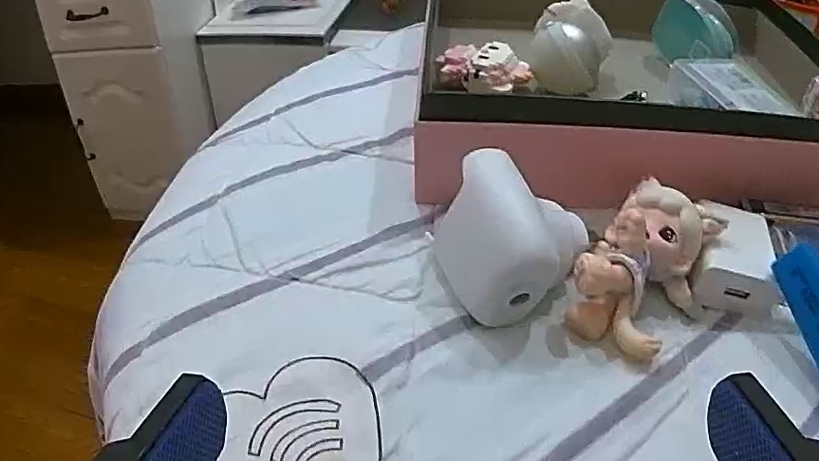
Input: Am I right that the white rounded gadget near 504,246 is wider than 110 mm?
A: Yes
B: No
Output: B
Input: Is it the pink storage box near 578,152 or the white rounded gadget near 504,246 that's closer to the camera?
A: the pink storage box
B: the white rounded gadget
Output: B
